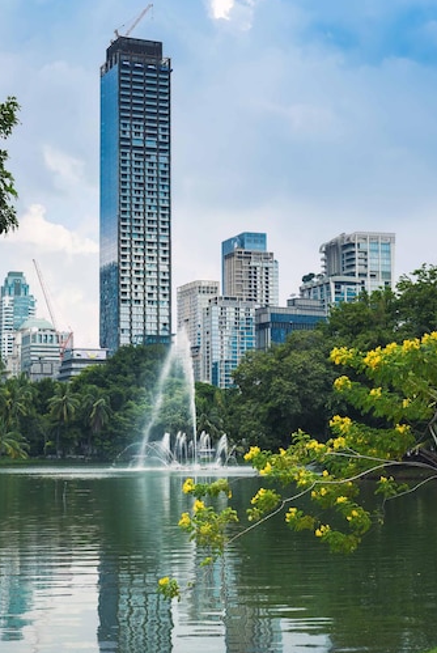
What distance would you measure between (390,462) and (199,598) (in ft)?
29.1

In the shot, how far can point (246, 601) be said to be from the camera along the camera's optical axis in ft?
54.8

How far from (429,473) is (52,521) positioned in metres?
31.2

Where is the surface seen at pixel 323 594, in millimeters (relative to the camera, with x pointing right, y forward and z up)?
(1790, 17240, -4560)

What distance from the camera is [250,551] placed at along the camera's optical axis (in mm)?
23326

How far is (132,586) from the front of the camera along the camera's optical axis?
60.3 feet

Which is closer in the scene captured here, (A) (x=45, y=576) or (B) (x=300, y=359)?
(A) (x=45, y=576)

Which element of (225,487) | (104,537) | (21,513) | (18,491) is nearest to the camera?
(225,487)

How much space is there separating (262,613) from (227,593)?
204cm

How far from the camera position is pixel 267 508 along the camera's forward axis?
9.33m

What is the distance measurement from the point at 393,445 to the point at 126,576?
11.4 metres

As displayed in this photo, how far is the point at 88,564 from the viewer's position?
2143 cm

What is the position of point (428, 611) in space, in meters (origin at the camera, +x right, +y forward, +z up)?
(3.22, 15.57, -4.37)

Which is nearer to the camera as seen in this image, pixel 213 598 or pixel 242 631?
pixel 242 631

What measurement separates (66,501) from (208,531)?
110 ft

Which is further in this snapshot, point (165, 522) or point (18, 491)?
point (18, 491)

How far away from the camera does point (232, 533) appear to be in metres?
27.9

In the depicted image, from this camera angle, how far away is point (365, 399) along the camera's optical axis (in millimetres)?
9602

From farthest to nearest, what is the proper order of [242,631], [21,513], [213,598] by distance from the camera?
[21,513] → [213,598] → [242,631]

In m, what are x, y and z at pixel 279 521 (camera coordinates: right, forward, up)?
(1.87, 31.09, -5.98)

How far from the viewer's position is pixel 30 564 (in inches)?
844

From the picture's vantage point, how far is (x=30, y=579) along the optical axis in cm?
1940

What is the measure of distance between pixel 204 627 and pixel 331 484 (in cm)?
580
